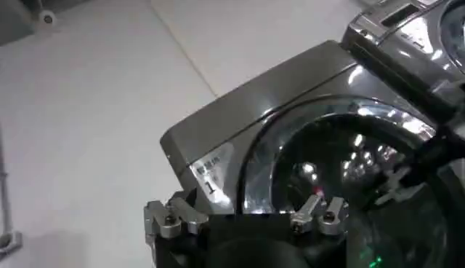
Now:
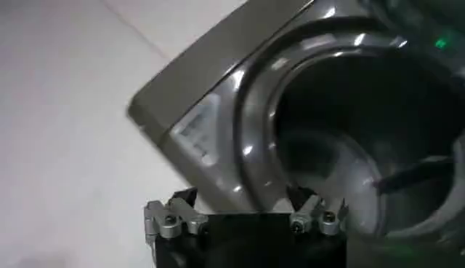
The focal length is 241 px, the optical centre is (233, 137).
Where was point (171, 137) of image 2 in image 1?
[189, 171]
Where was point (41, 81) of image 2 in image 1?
[95, 81]
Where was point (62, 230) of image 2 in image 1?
[85, 215]
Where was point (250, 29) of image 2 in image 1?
[271, 93]
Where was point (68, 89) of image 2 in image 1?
[115, 92]
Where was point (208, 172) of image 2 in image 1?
[214, 207]
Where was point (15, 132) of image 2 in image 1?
[66, 121]
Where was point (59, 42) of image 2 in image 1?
[117, 50]
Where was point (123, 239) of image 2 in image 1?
[133, 237]
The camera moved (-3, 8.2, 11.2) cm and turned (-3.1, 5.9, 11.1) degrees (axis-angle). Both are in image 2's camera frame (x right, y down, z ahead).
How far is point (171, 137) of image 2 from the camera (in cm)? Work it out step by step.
In image 1: (189, 171)
Lens distortion: small
Corrected for the turn = (189, 171) rotated by (3.1, -5.9, -11.1) degrees = (170, 169)
Parallax in y = 169 − 137 = 32 px
Pixels from centre = 169 − 137 = 32 px
Depth = (focal length × move down − pixels from centre × move ahead) / parallax = (241 × 8.2 − 32 × 11.2) / 32 = (1976.2 − 358.4) / 32 = 1617.8 / 32 = 50.6 cm
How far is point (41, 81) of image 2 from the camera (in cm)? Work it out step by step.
In image 1: (95, 81)
Lens distortion: small
Corrected for the turn = (95, 81) rotated by (3.1, -5.9, -11.1) degrees = (48, 95)
Parallax in y = 95 − 81 = 14 px
Pixels from centre = 95 − 137 = -42 px
Depth = (focal length × move down − pixels from centre × move ahead) / parallax = (241 × 8.2 − (-42) × 11.2) / 14 = (1976.2 − (-470.4)) / 14 = 2446.6 / 14 = 174.8 cm
